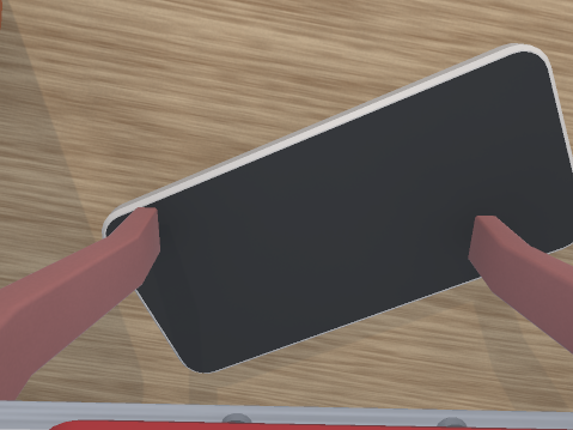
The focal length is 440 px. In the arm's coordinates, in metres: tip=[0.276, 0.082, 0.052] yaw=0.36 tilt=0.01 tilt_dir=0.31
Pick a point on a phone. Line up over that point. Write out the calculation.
Phone: pixel (359, 210)
Going straight down, the gripper lands at: (314, 226)
Gap right in the picture ≈ 0.014 m
Gap up in the picture ≈ 0.006 m
Picture right, in the arm's axes = (cos(yaw), sin(yaw)) = (cos(0.36), sin(0.36)) = (0.936, 0.352)
Picture up, in the arm's axes = (-sin(yaw), cos(yaw)) = (-0.352, 0.936)
Move = gap right · picture right + gap up · picture up = 0.014 · (0.936, 0.352) + 0.006 · (-0.352, 0.936) = (0.011, 0.011) m
New position = tip + move = (0.276, 0.082) + (0.011, 0.011) = (0.287, 0.093) m
Distance to move = √(0.011² + 0.011²) = 0.016 m
Lined up already (within 0.02 m)? 0.016 < 0.02, so yes
